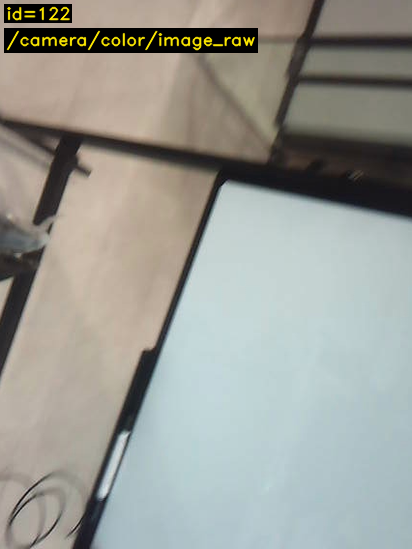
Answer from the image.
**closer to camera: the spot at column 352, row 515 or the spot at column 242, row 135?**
The spot at column 352, row 515, it seems.

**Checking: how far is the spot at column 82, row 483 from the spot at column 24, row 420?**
Straight line: 0.50m.

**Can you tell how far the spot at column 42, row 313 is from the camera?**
Estimated at 1.35m.

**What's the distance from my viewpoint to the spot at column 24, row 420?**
Its depth is about 1.39m.

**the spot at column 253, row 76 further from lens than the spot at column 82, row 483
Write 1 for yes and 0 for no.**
1

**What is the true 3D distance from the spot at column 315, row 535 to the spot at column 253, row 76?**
Roughly 1.93m in a straight line.

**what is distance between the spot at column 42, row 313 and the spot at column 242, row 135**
1.26m

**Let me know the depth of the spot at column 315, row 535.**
About 0.53m from the camera.

